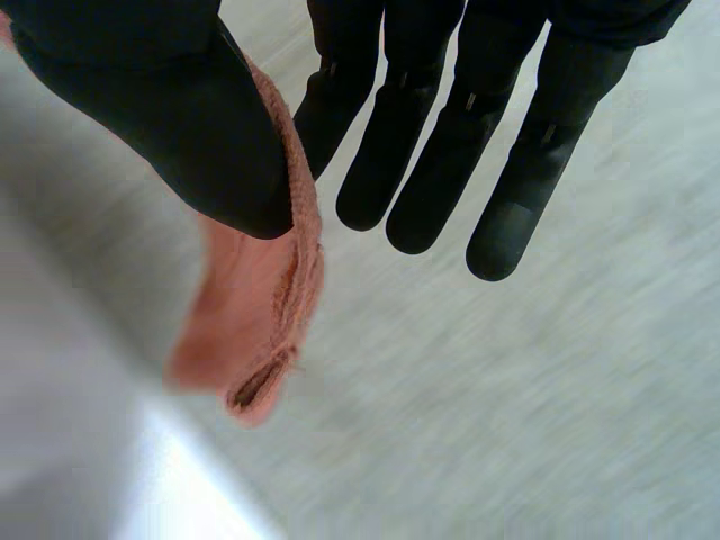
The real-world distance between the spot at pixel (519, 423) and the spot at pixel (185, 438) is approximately 39.3cm.
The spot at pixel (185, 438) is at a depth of 51.7cm.
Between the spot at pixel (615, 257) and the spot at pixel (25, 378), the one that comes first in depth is the spot at pixel (25, 378).
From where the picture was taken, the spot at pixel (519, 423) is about 52.1cm away.
